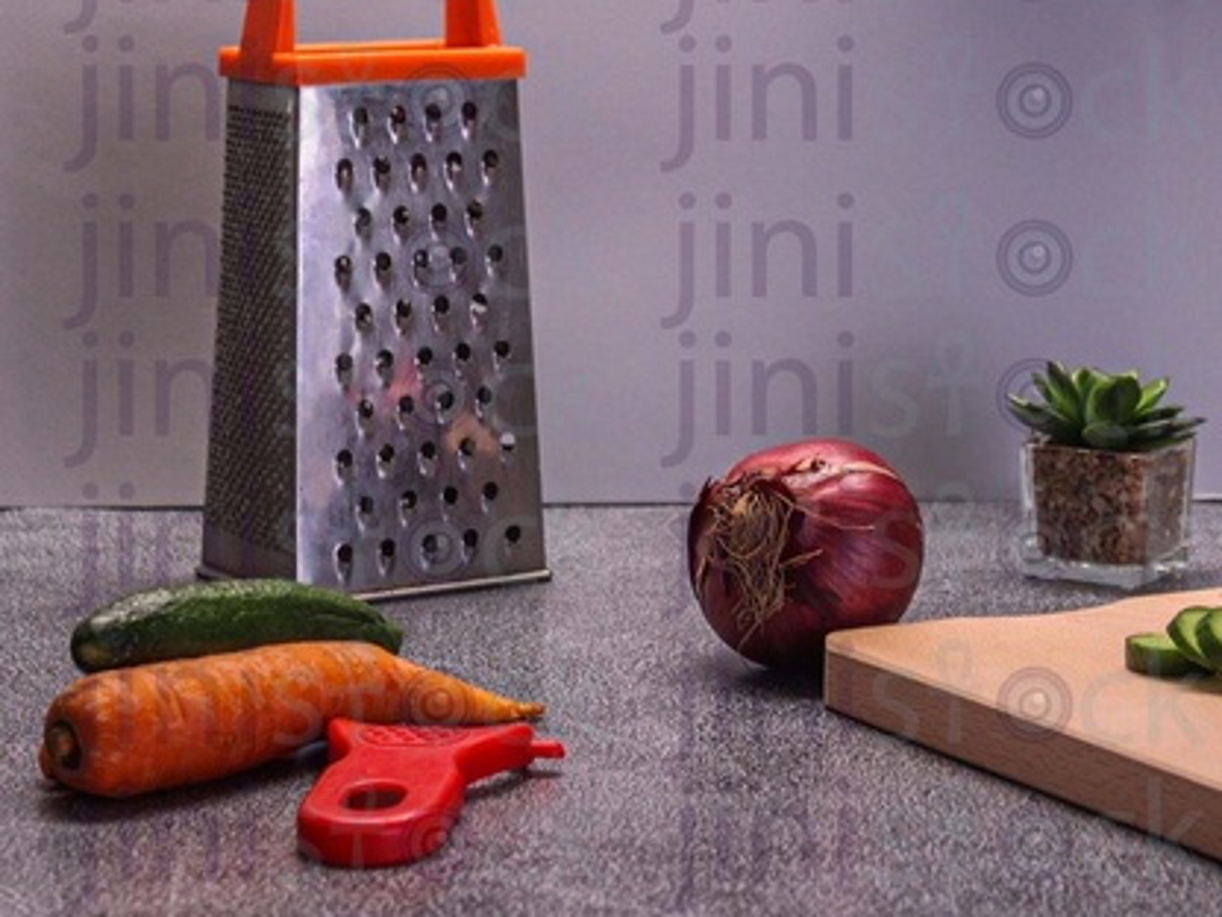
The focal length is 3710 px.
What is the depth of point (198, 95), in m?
1.439
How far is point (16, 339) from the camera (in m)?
1.448
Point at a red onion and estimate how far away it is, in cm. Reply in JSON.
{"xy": [803, 548], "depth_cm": 116.2}
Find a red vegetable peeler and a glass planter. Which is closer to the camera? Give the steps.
Red vegetable peeler: at (403, 789), depth ≈ 102.6 cm
Glass planter: at (1105, 512), depth ≈ 131.1 cm
Depths: 102.6 < 131.1
Closer: red vegetable peeler
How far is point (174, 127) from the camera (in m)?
1.439
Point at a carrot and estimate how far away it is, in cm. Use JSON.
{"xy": [242, 712], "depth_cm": 105.9}
